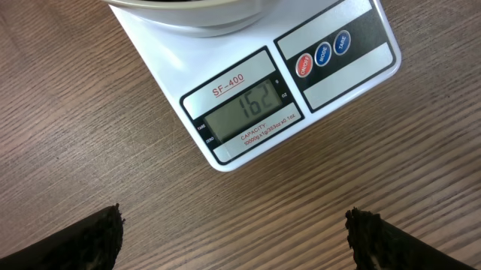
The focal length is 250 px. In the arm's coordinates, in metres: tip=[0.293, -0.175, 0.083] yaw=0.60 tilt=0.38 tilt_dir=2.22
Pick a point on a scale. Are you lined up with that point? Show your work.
Scale: pixel (254, 81)
Spot straight below the gripper: (242, 169)
Offset right in the image ≈ 0.007 m
Offset up in the image ≈ 0.064 m
Image right, in the arm's axes = (cos(yaw), sin(yaw)) = (cos(0.60), sin(0.60)) = (0.825, 0.565)
Image up, in the arm's axes = (-sin(yaw), cos(yaw)) = (-0.565, 0.825)
Move = offset right × image right + offset up × image up = 0.007 × (0.825, 0.565) + 0.064 × (-0.565, 0.825) = (-0.030, 0.057) m
New position = tip + move = (0.293, -0.175) + (-0.030, 0.057) = (0.263, -0.118) m
Length of the move = √((-0.030)² + 0.057²) = 0.064 m
Lined up (within 0.02 m)? 0.064 ≥ 0.02, so no
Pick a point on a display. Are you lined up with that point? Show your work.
Display: pixel (239, 113)
Spot straight below the gripper: (242, 169)
Offset right in the image ≈ -0.002 m
Offset up in the image ≈ 0.043 m
Image right, in the arm's axes = (cos(yaw), sin(yaw)) = (cos(0.60), sin(0.60)) = (0.825, 0.565)
Image up, in the arm's axes = (-sin(yaw), cos(yaw)) = (-0.565, 0.825)
Move = offset right × image right + offset up × image up = -0.002 × (0.825, 0.565) + 0.043 × (-0.565, 0.825) = (-0.026, 0.034) m
New position = tip + move = (0.293, -0.175) + (-0.026, 0.034) = (0.267, -0.141) m
Length of the move = √((-0.026)² + 0.034²) = 0.043 m
Lined up (within 0.02 m)? 0.043 ≥ 0.02, so no
